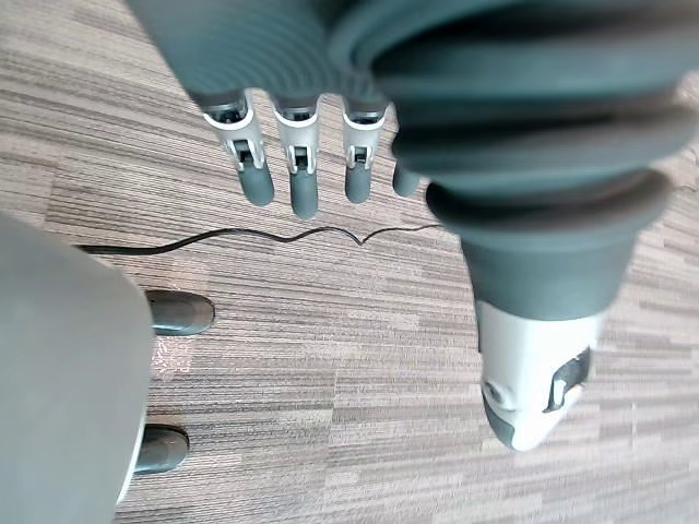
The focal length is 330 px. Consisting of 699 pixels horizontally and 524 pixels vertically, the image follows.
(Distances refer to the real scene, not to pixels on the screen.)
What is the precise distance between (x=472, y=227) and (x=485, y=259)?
0.034 ft

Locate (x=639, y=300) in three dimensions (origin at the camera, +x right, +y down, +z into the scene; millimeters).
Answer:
(926, 92, 1093)

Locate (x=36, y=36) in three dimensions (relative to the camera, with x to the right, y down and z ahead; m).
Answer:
(-0.521, -0.384, 0.528)

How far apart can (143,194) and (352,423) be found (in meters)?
0.58

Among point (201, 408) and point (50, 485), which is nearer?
point (50, 485)

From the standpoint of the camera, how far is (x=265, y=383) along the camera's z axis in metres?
0.63

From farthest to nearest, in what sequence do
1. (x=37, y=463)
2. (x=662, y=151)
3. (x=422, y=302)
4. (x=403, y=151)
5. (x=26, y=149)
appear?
(x=422, y=302) > (x=26, y=149) > (x=37, y=463) > (x=403, y=151) > (x=662, y=151)

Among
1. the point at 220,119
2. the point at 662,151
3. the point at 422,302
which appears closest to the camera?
the point at 662,151

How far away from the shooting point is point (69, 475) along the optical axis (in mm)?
175

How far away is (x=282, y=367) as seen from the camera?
64.0 cm

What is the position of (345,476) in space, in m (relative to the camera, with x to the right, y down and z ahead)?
(-0.025, 0.411, 0.672)

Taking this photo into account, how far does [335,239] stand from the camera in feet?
2.30

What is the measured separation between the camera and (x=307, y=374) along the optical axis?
658 millimetres

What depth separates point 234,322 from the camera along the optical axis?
612mm

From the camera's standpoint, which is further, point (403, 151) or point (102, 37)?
point (102, 37)

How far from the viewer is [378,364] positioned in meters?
0.72

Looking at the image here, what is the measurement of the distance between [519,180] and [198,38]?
0.222 feet

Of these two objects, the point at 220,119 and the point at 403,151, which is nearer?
the point at 403,151

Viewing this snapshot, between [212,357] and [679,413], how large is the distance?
4.969ft

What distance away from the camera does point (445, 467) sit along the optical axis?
2.498 ft

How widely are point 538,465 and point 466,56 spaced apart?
1.08m

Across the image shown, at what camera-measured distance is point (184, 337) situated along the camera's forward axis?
580mm

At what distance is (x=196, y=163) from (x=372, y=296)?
42.9 cm
